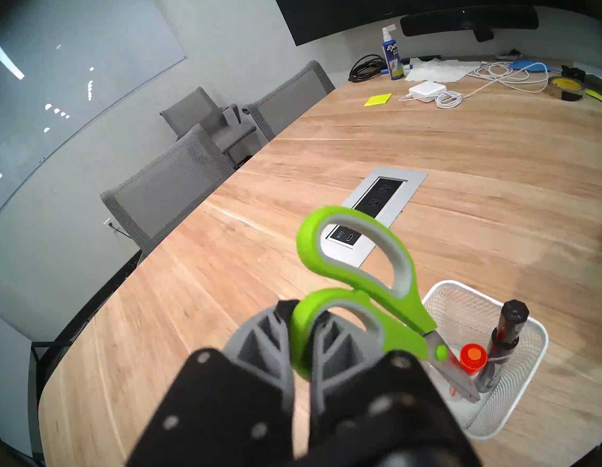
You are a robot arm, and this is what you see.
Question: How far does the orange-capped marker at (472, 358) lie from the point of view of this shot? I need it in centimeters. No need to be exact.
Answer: Maybe 17cm.

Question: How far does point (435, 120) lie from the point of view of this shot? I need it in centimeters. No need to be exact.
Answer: Maybe 60cm.

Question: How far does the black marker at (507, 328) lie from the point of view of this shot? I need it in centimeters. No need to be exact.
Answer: Maybe 13cm.

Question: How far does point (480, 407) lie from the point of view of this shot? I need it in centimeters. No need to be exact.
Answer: Maybe 21cm.

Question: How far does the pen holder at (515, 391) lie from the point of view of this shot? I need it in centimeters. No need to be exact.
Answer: Maybe 14cm.

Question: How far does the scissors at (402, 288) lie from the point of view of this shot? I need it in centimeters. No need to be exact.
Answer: Maybe 13cm.

